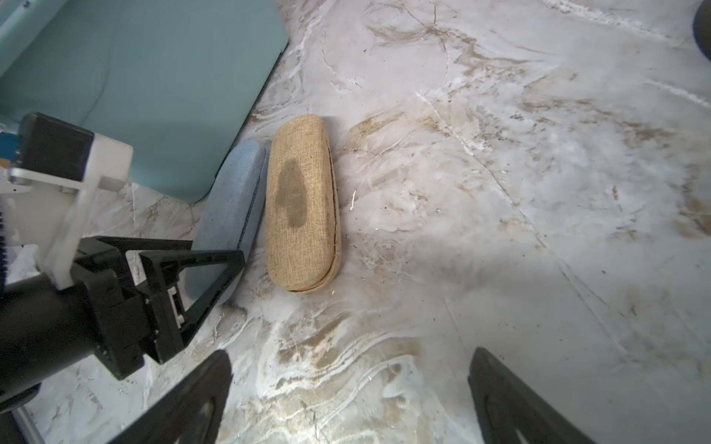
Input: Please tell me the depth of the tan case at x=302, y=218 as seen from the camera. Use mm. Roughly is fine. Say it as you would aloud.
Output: One hundred ninety-eight millimetres
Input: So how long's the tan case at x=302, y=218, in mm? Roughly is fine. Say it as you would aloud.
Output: One hundred fifty-three millimetres
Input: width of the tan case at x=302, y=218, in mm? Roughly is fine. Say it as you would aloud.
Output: Sixty-two millimetres
